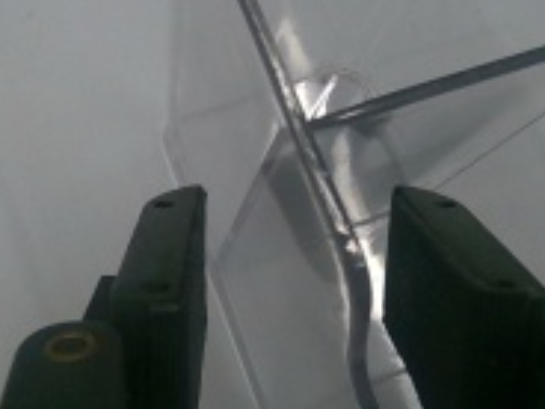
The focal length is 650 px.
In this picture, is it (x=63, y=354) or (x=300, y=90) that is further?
(x=300, y=90)

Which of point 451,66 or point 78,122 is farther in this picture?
point 451,66

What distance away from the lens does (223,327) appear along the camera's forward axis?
0.163 m

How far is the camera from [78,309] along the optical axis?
15.6 centimetres

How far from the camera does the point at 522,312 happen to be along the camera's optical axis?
7.0 cm

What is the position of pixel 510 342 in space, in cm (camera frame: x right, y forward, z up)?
(2.5, 7.0, -1.5)

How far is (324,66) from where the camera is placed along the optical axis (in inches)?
7.46

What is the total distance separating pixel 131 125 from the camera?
0.172 m

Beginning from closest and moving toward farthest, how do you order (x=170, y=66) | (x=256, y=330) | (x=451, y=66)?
(x=256, y=330), (x=170, y=66), (x=451, y=66)

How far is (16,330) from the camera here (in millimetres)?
152

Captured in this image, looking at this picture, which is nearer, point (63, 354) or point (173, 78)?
point (63, 354)

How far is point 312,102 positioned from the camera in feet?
0.608

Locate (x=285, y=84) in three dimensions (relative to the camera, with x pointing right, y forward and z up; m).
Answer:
(0.001, 0.061, 0.011)

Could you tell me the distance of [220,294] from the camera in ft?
0.535

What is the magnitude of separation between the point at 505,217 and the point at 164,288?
0.460 feet

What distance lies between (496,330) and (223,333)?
10.1 centimetres

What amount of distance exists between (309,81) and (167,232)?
111 millimetres

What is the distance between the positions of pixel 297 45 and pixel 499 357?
13.5 cm

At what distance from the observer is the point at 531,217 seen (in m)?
0.190

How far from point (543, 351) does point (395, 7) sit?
151 mm

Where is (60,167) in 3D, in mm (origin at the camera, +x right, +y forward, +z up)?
(-55, 165, 10)

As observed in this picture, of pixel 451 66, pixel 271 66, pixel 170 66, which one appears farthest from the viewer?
pixel 451 66

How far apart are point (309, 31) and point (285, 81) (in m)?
0.136
